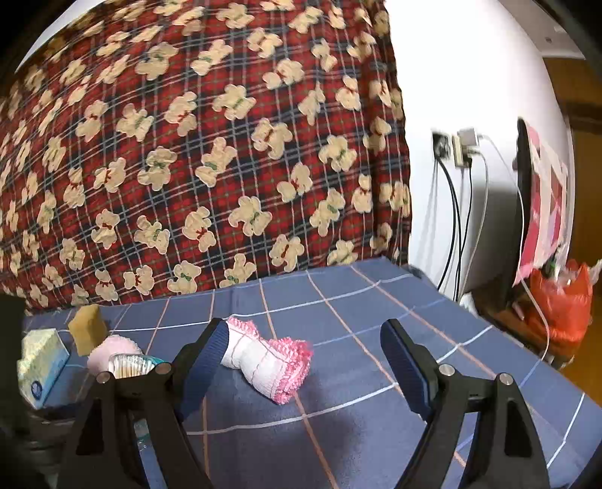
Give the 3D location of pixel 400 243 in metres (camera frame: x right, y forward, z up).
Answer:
(0.216, 0.484, 0.036)

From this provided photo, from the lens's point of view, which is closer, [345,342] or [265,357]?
[265,357]

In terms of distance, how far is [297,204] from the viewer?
1.358 ft

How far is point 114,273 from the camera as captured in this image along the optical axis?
1.119 ft

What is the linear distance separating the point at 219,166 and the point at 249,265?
0.190 meters

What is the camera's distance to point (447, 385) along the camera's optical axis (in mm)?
60

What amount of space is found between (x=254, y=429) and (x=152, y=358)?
0.138 m

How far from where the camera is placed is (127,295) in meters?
0.367

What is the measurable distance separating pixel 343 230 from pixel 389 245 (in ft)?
0.360

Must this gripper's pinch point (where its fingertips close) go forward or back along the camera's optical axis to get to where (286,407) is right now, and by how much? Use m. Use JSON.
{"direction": "forward", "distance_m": 0.048}

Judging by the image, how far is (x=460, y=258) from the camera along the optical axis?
54.5cm

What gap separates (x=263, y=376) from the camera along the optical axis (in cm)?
18.0

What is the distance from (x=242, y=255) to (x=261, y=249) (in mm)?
38

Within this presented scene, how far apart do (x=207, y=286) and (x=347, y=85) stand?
0.491m

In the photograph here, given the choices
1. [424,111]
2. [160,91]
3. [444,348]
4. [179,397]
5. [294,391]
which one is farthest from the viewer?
[424,111]

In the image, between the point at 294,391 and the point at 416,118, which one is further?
the point at 416,118

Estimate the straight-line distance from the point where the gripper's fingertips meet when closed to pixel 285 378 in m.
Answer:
0.080

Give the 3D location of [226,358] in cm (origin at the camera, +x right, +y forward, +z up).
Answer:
(-7.8, 21.0, -10.0)

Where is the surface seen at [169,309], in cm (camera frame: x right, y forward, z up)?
(-23.5, 34.8, -8.7)

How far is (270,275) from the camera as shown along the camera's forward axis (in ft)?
1.465

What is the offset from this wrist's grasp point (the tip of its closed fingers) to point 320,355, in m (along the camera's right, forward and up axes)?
(0.017, 0.112, -0.071)

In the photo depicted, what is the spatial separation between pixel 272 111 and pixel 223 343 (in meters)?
0.383

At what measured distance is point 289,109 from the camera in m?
0.344

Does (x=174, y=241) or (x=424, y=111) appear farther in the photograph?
(x=424, y=111)

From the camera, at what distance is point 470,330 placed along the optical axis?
9.11 inches

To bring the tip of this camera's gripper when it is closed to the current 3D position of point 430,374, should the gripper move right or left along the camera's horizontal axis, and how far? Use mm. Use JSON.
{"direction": "right", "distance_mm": 45}

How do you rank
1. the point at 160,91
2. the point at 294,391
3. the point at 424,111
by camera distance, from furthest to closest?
the point at 424,111 > the point at 160,91 > the point at 294,391
